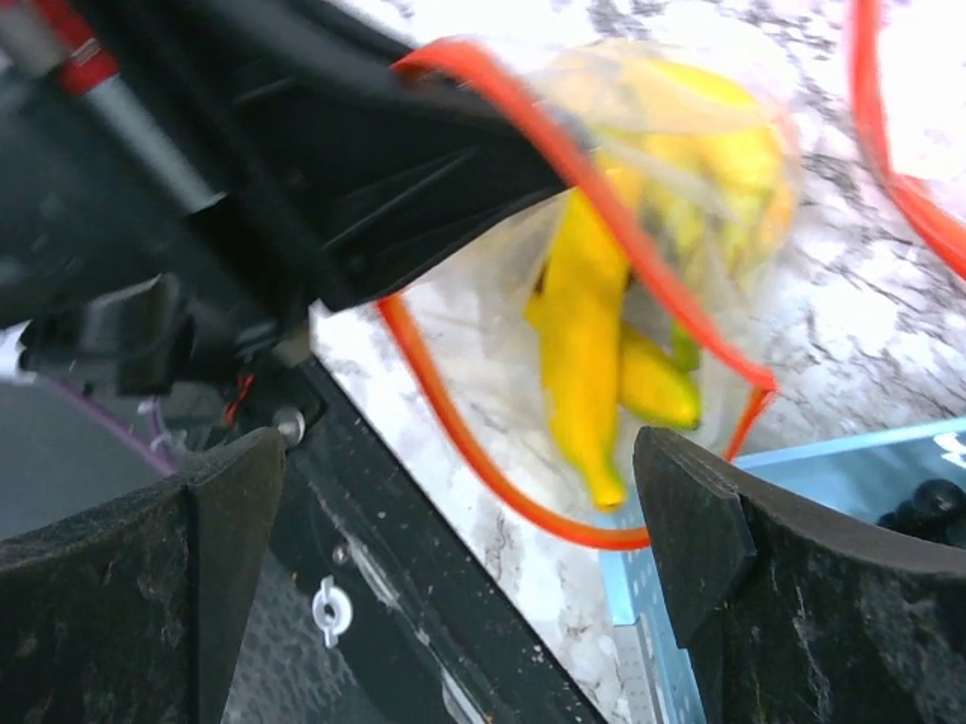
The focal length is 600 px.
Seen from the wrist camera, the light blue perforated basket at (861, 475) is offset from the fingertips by 19.8 cm to the right.
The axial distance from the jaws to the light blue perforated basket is 6.3 cm.
